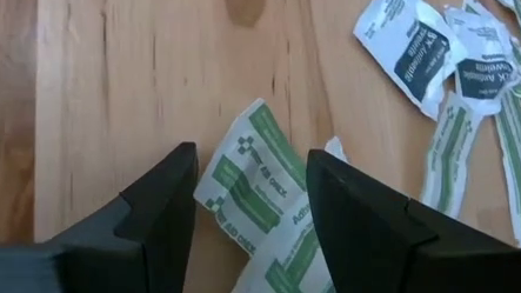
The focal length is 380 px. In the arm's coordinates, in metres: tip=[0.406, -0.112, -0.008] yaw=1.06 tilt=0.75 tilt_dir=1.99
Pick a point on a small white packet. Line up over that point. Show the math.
Small white packet: pixel (407, 38)
Spot straight below the gripper: (240, 173)
Error right in the image ≈ 0.095 m
Error up in the image ≈ 0.066 m
Image right, in the arm's axes = (cos(yaw), sin(yaw)) = (cos(1.06), sin(1.06)) = (0.489, 0.872)
Image up, in the arm's axes = (-sin(yaw), cos(yaw)) = (-0.872, 0.489)
Move = error right × image right + error up × image up = 0.095 × (0.489, 0.872) + 0.066 × (-0.872, 0.489) = (-0.011, 0.115) m
New position = tip + move = (0.406, -0.112) + (-0.011, 0.115) = (0.395, 0.003) m
Distance to move = √((-0.011)² + 0.115²) = 0.116 m
Lined up already (within 0.02 m)? 0.116 ≥ 0.02, so no
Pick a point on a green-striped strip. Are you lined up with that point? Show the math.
Green-striped strip: pixel (261, 118)
Spot straight below the gripper: (240, 173)
Error right in the image ≈ 0.007 m
Error up in the image ≈ 0.018 m
Image right, in the arm's axes = (cos(yaw), sin(yaw)) = (cos(1.06), sin(1.06)) = (0.489, 0.872)
Image up, in the arm's axes = (-sin(yaw), cos(yaw)) = (-0.872, 0.489)
Move = error right × image right + error up × image up = 0.007 × (0.489, 0.872) + 0.018 × (-0.872, 0.489) = (-0.012, 0.015) m
New position = tip + move = (0.406, -0.112) + (-0.012, 0.015) = (0.394, -0.097) m
Distance to move = √((-0.012)² + 0.015²) = 0.019 m
Lined up (within 0.02 m)? 0.019 < 0.02, so yes
